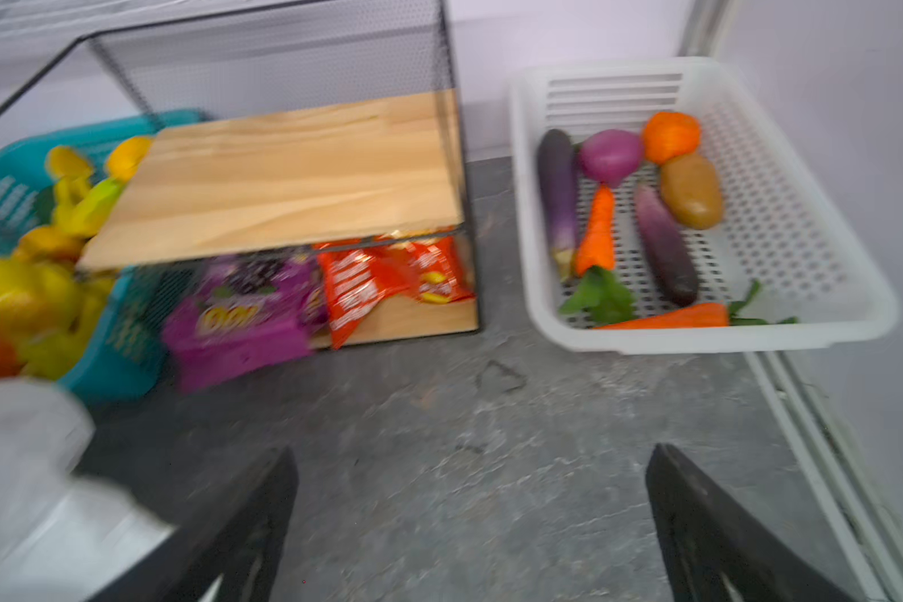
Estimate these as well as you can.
### How far is the carrot @ (596, 252) from where the picture was taken?
15.4 in

### How much approach distance remains between the fingertips and the purple eggplant @ (660, 236)?
11.7 in

### How distant is the white basket @ (785, 240) from the gripper fingertips?
15.6 in

### lateral delta fingertips to the purple eggplant @ (660, 236)
right: 7.9 in

### Tell me whether the carrot @ (596, 252) sits left of the fingers.
no

